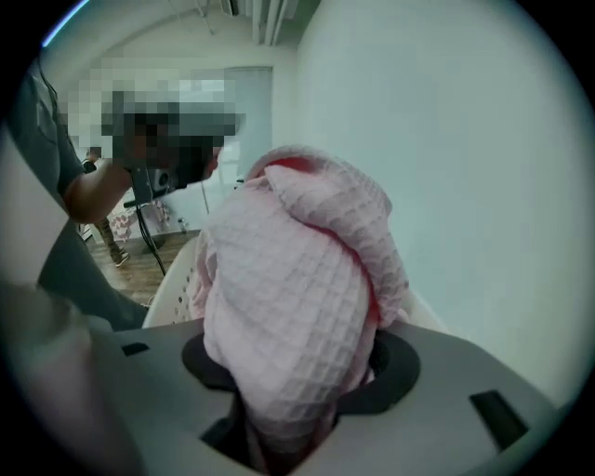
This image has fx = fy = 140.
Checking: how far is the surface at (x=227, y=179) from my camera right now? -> 196.4 centimeters.
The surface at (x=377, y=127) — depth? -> 37.4 centimeters.
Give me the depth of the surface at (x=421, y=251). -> 29.8 centimeters.
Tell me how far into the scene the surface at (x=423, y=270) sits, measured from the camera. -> 29.0 centimeters.
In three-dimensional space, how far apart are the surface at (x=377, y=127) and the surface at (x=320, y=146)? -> 55.5 centimeters.
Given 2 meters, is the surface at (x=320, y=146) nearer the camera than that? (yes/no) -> Yes.
